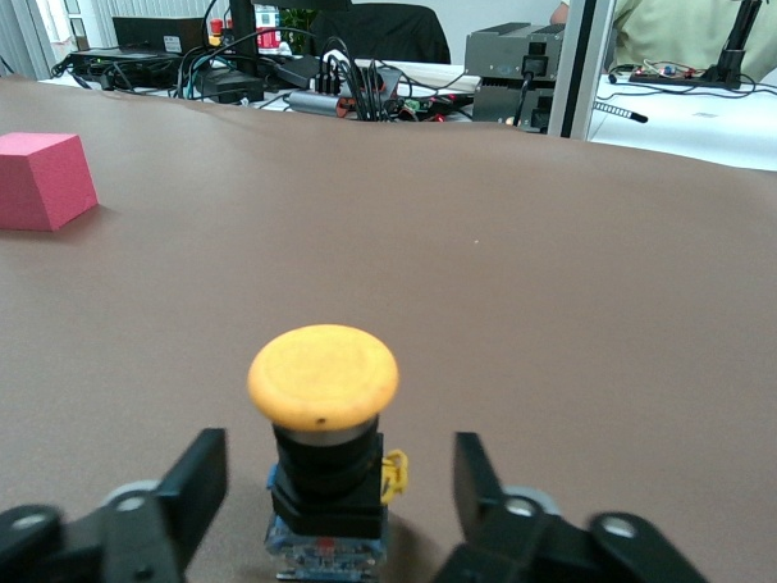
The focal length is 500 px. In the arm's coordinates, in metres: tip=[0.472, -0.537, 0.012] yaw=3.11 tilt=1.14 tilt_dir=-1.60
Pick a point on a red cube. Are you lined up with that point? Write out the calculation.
Red cube: pixel (27, 180)
Going straight down, the gripper lands at: (340, 468)
Error right in the picture: about -0.236 m
Error up in the picture: about 0.233 m
Picture right, in the arm's axes = (cos(yaw), sin(yaw)) = (cos(3.11), sin(3.11)) = (-1.000, 0.032)
Picture up, in the arm's axes = (-sin(yaw), cos(yaw)) = (-0.032, -1.000)
Move = error right * picture right + error up * picture up = -0.236 * (-1.000, 0.032) + 0.233 * (-0.032, -1.000) = (0.229, -0.241) m
Goal = tip + move = (0.472, -0.537) + (0.229, -0.241) = (0.701, -0.778) m
Distance to move = sqrt(0.229^2 + (-0.241)^2) = 0.332 m
Lined up (within 0.02 m)? 0.332 >= 0.02, so no
